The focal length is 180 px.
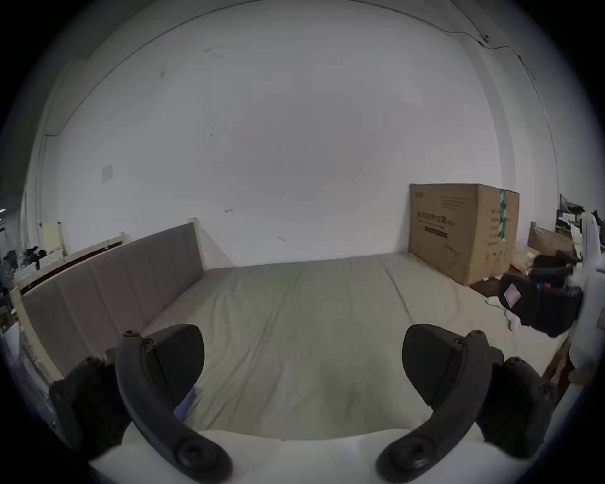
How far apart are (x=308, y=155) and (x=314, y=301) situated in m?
0.839

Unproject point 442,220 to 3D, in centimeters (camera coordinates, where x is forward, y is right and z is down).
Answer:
(80.2, 78.1, -12.4)

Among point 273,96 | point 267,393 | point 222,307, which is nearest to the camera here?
point 267,393

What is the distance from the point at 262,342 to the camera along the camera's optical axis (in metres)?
0.505

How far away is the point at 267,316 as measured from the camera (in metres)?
0.638

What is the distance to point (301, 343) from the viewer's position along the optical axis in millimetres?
493

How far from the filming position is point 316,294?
2.534 feet

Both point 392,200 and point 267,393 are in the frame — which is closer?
point 267,393

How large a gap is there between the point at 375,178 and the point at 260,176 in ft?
2.420

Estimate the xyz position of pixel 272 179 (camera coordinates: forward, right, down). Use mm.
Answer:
(1063, -190, -398)

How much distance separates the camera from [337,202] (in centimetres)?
110.5

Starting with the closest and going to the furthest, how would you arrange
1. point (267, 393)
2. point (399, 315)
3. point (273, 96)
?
point (267, 393), point (399, 315), point (273, 96)

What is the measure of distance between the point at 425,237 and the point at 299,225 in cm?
82.7

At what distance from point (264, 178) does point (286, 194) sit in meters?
0.174

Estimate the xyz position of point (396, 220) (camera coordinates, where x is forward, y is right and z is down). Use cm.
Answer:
(113.8, 65.1, -15.5)

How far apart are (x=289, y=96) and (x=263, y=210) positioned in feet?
2.567

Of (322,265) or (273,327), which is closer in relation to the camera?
(273,327)

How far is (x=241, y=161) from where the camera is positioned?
1027 mm

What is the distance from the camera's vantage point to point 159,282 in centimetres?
67.4

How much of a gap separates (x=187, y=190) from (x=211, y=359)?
43.50 inches

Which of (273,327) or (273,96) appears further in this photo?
(273,96)

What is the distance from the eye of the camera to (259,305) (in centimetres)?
71.8

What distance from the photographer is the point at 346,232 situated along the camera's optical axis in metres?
1.156
